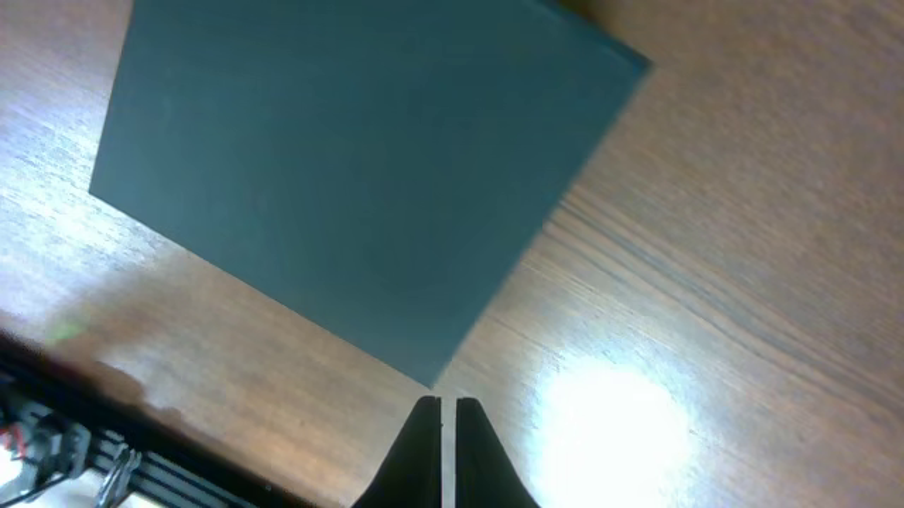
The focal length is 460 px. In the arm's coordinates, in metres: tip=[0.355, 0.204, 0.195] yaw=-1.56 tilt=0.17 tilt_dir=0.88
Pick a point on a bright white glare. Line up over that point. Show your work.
Bright white glare: at (613, 421)
Where the gripper would land: (483, 245)
Offset right in the image ~ 0.092 m
Offset up in the image ~ -0.155 m
Image right, in the arm's axes = (cos(yaw), sin(yaw)) = (cos(-1.56), sin(-1.56)) = (0.011, -1.000)
Image up, in the arm's axes = (-sin(yaw), cos(yaw)) = (1.000, 0.011)
Move = offset right * image right + offset up * image up = 0.092 * (0.011, -1.000) + (-0.155) * (1.000, 0.011) = (-0.154, -0.094) m
Goal = tip + move = (0.355, 0.204) + (-0.154, -0.094) = (0.201, 0.110) m
Length of the move = sqrt((-0.154)**2 + (-0.094)**2) = 0.180 m
Lined up before the move (within 0.02 m)? 0.180 >= 0.02, so no
